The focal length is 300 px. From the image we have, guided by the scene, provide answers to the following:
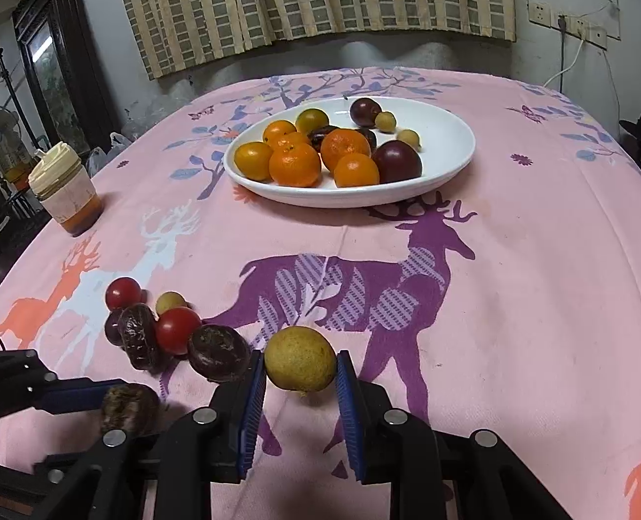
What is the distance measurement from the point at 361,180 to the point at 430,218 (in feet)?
0.20

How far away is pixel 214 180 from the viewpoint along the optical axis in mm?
323

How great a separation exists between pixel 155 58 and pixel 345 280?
1372 mm

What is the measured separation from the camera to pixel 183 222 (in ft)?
0.90

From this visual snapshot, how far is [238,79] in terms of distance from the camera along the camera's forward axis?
1.05m

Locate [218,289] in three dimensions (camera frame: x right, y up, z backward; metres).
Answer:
(-0.071, -0.020, -0.204)

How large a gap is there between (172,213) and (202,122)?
299 millimetres

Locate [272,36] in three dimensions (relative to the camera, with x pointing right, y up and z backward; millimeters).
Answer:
(-140, 742, -794)

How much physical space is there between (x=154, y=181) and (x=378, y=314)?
35.1 cm

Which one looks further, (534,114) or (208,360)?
(534,114)

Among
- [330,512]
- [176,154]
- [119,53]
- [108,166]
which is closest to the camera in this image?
[330,512]

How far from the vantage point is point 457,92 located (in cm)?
43.4

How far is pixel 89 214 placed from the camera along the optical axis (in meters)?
0.32

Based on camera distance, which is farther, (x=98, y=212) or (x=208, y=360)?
(x=98, y=212)

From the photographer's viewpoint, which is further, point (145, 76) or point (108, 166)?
point (145, 76)

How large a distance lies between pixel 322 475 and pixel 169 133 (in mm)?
587

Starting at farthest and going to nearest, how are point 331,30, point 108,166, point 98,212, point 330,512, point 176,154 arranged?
point 331,30
point 108,166
point 176,154
point 98,212
point 330,512

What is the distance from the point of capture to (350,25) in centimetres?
78.8

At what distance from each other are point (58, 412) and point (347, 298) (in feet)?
0.60

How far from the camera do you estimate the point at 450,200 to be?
233 mm

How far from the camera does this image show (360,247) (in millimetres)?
210

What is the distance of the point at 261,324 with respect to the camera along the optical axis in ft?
0.58

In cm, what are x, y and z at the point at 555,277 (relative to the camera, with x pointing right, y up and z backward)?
(16.0, -0.8, -16.1)
